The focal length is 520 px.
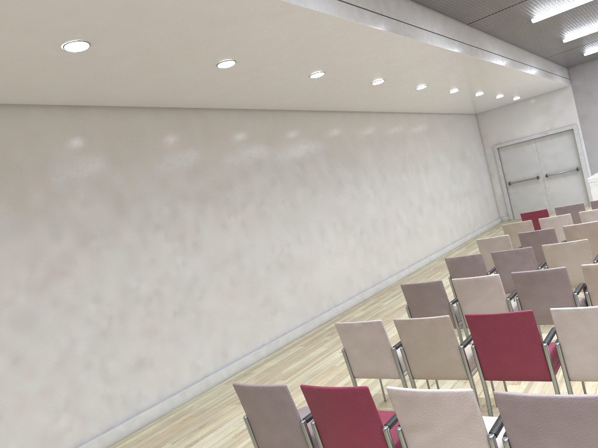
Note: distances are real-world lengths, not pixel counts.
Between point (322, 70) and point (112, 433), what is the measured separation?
479 centimetres

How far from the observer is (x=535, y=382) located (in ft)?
14.2

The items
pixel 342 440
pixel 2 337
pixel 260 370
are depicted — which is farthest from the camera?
pixel 260 370

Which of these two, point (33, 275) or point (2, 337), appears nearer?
point (2, 337)

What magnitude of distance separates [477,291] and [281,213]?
12.6ft

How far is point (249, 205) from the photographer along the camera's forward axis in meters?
7.47

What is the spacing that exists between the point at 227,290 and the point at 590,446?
17.1 feet

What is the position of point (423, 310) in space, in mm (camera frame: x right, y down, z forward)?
(1243, 860, 5162)

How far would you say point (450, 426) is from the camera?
2452 mm

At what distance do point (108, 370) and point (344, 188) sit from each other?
5495 millimetres

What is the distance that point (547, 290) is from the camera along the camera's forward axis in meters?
4.41

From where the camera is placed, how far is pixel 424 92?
998cm

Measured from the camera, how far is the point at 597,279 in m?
4.17

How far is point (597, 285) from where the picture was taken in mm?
4189

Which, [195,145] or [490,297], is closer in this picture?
[490,297]

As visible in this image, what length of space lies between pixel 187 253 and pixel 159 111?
1810mm

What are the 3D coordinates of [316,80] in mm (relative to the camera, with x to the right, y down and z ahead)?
(239, -1940, 6958)

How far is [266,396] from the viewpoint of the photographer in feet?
10.2

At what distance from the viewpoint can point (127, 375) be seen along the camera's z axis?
553 centimetres

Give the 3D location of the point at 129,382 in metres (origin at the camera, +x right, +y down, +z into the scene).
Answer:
(-1.81, 1.69, 5.53)

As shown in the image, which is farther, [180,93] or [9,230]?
[180,93]

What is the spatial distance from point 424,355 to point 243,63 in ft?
11.4

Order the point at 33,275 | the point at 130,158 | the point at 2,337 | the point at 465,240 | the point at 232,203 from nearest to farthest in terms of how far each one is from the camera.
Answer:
the point at 2,337
the point at 33,275
the point at 130,158
the point at 232,203
the point at 465,240
